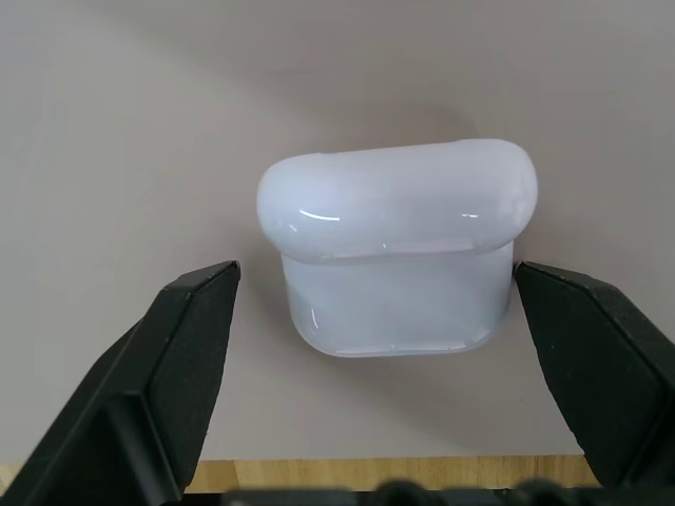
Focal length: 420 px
Depth to the shut white case at pixel (396, 227), please.
A: 0.073 metres
B: 0.124 metres
A
Tell me the distance between the point at (625, 460) and the shut white case at pixel (396, 227).
A: 0.013 metres
B: 0.026 metres
C: 0.106 metres
D: 0.052 metres
D
I want to know how far the point at (341, 67) is from the camera.
A: 0.058 metres
B: 0.089 metres
B
Need depth of the point at (375, 409) from the camera.
A: 0.240 metres
B: 0.055 metres
C: 0.115 metres
D: 0.502 metres
C
Figure out whether the point at (165, 315) or the point at (203, 66) is nearer the camera.
A: the point at (165, 315)
B: the point at (203, 66)
A
